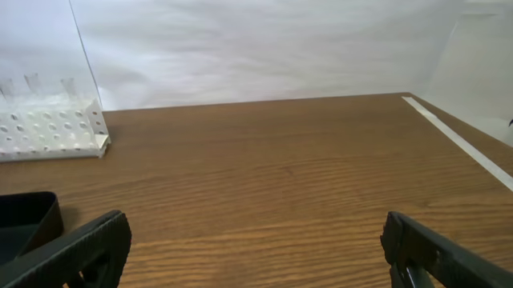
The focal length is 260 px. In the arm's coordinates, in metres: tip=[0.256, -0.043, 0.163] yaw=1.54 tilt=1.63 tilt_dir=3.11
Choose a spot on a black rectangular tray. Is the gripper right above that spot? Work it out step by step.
Black rectangular tray: pixel (29, 220)
Where the gripper would land: below the image
Gap right in the image: about -0.280 m
Gap up in the image: about 0.132 m
Image right, in the arm's axes = (cos(yaw), sin(yaw)) = (cos(1.54), sin(1.54)) = (0.031, 1.000)
Image up, in the arm's axes = (-sin(yaw), cos(yaw)) = (-1.000, 0.031)
Move = gap right * image right + gap up * image up = -0.280 * (0.031, 1.000) + 0.132 * (-1.000, 0.031) = (-0.141, -0.276) m
New position = tip + move = (0.256, -0.043) + (-0.141, -0.276) = (0.115, -0.319) m
Length of the move = sqrt((-0.141)^2 + (-0.276)^2) = 0.310 m
Lined up (within 0.02 m)? 0.310 >= 0.02, so no
